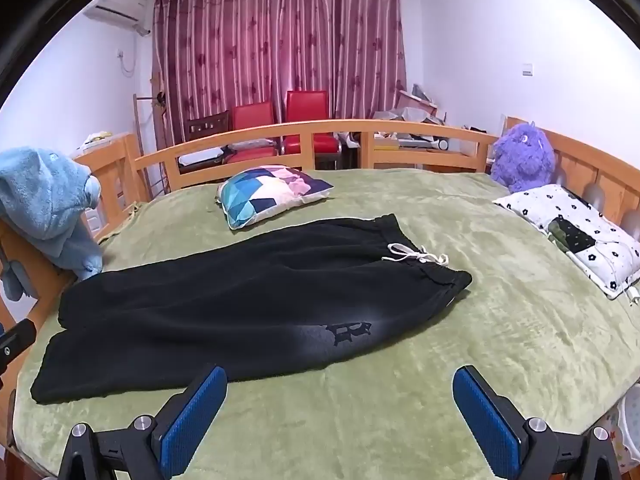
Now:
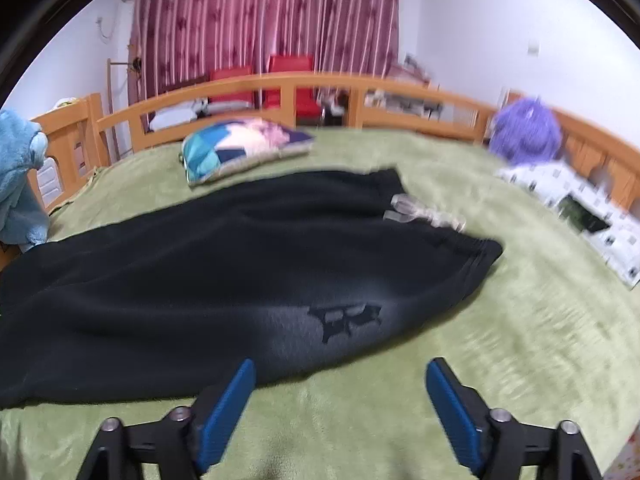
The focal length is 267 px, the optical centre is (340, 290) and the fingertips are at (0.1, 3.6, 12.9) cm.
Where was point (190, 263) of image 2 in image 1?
[246, 297]
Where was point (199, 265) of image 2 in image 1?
[252, 298]
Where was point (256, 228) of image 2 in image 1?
[290, 274]
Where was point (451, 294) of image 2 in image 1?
[423, 314]
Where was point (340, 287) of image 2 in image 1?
[348, 311]
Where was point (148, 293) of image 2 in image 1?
[215, 315]
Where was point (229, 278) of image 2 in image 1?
[274, 307]
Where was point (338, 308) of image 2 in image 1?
[345, 325]
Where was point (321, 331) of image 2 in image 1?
[334, 339]
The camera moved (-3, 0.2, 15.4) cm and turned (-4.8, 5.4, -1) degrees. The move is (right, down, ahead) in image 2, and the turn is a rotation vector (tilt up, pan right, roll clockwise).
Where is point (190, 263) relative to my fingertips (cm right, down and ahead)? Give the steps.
Same point in image 1: (246, 297)
Lens distortion: too large to triangulate
Depth ~ 26.7 cm
Right of the camera ~ -16.9 cm
Down from the camera ~ -3.0 cm
Offset = (right, down, depth) - fingertips = (-16.9, -3.0, 26.7) - (0.1, 3.6, 12.9) = (-17.0, -6.6, 13.8) cm
Between the fingers? no
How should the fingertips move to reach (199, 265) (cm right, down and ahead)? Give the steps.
Same point in image 1: (252, 298)
Lens distortion: too large to triangulate
Depth ~ 26.8 cm
Right of the camera ~ -15.7 cm
Down from the camera ~ -2.8 cm
Offset = (right, down, depth) - fingertips = (-15.7, -2.8, 26.8) - (0.1, 3.6, 12.9) = (-15.8, -6.4, 13.9) cm
Between the fingers? no
